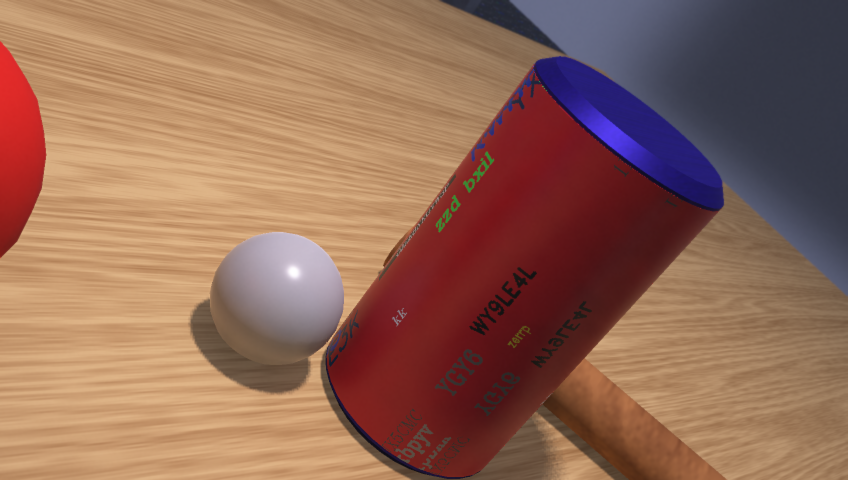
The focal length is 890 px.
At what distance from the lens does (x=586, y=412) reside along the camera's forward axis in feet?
1.101

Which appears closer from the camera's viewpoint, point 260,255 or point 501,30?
point 260,255

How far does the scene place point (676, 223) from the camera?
0.231m

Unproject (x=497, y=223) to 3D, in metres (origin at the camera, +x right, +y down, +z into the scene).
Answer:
(0.020, -0.004, 0.239)

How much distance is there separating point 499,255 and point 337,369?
70 mm

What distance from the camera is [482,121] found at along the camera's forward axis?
0.608 meters

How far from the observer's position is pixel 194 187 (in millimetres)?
328

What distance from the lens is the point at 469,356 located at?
0.819ft

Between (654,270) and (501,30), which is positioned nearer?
(654,270)

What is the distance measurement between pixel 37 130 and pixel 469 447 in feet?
0.490

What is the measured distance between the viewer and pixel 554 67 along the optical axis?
0.240 metres

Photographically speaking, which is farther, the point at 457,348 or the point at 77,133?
the point at 77,133

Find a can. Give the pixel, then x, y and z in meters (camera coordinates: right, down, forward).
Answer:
(518, 269), at (0.025, 0.008, 0.238)

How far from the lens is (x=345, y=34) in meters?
0.581

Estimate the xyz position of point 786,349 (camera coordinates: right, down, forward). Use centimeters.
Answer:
(24.8, 7.5, 60.8)

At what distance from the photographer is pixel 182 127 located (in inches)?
14.11

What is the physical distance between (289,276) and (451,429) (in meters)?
0.065

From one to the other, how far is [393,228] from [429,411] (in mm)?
151
